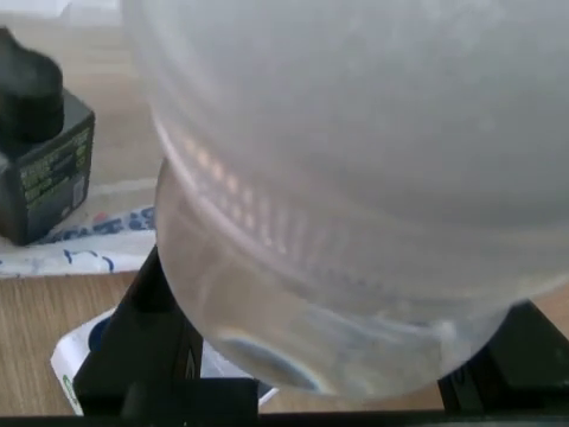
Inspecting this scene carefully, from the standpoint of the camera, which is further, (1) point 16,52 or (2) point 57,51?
(2) point 57,51

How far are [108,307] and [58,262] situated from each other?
0.067m

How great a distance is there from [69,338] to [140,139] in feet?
0.613

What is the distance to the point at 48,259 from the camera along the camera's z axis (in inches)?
8.40

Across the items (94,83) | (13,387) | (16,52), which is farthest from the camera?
(94,83)

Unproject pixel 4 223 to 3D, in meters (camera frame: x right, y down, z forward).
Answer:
(-0.174, 0.006, 0.235)

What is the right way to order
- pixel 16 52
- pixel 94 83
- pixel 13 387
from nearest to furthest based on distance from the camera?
pixel 16 52 < pixel 13 387 < pixel 94 83

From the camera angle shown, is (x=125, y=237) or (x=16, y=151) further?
(x=125, y=237)

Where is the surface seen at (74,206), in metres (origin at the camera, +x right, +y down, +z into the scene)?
(-0.155, -0.005, 0.281)

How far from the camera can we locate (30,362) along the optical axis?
0.234m

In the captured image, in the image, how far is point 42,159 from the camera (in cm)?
20.7

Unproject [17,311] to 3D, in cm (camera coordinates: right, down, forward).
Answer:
(-17.2, 6.3, 24.4)

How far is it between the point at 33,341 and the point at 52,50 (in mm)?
181

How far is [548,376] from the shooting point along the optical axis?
68mm

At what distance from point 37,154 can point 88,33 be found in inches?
3.26

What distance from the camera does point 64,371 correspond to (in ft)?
0.701

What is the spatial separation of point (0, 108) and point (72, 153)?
48mm

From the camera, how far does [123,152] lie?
1.075 feet

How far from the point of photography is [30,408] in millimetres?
222

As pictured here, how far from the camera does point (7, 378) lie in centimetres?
22.5

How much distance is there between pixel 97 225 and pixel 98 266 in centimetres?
7.2

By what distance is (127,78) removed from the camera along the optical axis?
27.9 cm
